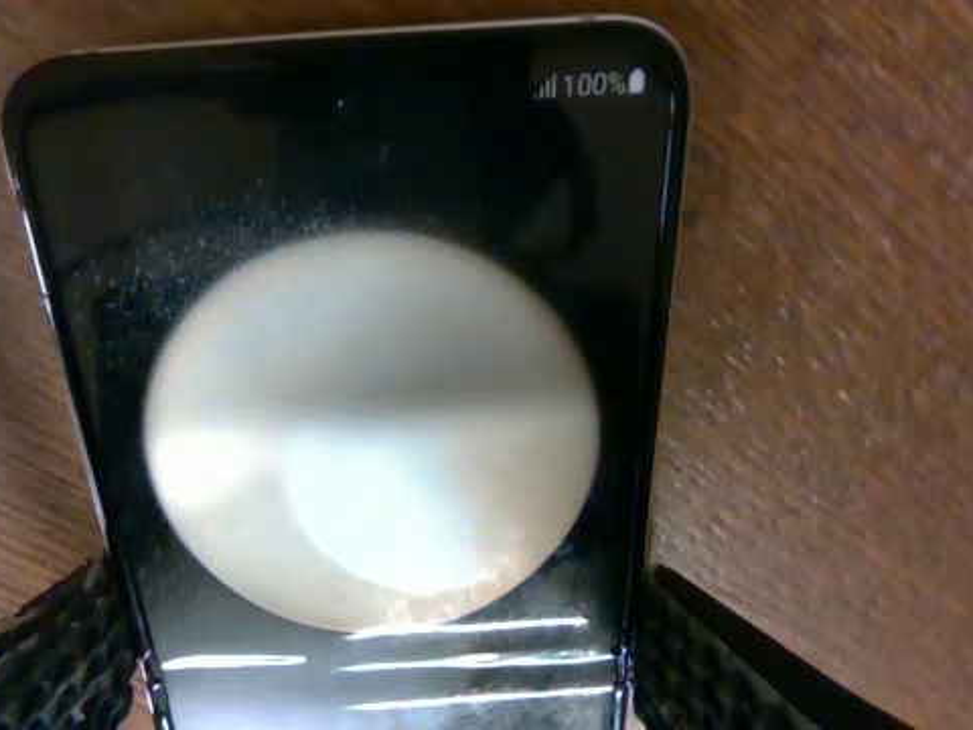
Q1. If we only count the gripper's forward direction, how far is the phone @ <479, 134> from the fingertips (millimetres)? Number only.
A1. 8

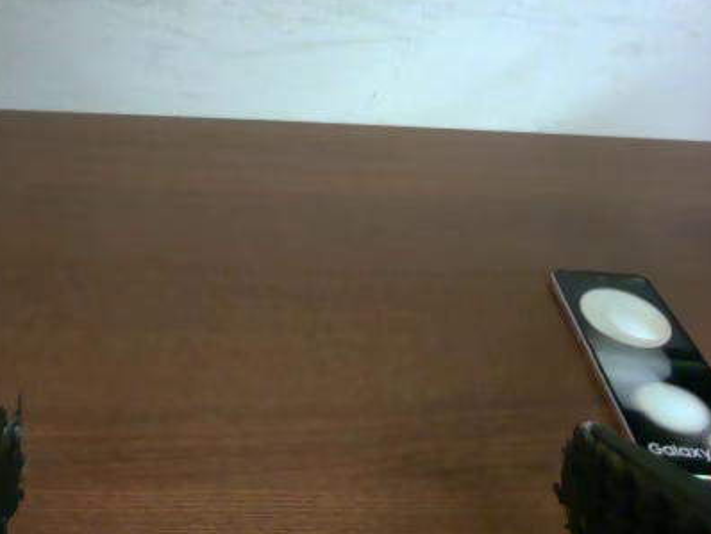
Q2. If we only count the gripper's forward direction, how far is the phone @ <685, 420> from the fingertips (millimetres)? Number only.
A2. 170

